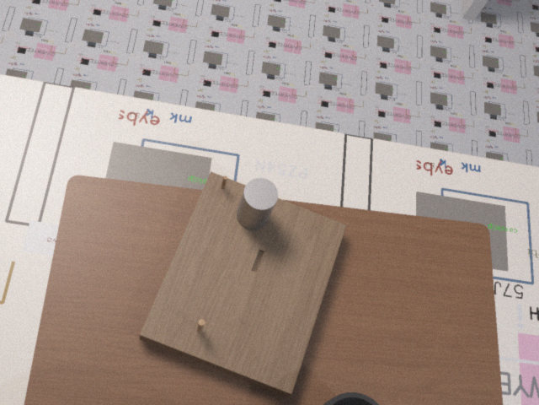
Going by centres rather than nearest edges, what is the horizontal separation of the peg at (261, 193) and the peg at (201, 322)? about 14.4 cm
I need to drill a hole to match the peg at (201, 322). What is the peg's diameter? about 0.6 cm
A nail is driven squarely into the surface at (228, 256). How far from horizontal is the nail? about 90°
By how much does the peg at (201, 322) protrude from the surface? about 3.5 cm
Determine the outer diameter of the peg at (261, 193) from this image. about 3.7 cm
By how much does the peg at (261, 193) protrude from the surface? about 6.4 cm
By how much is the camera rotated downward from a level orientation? about 65°
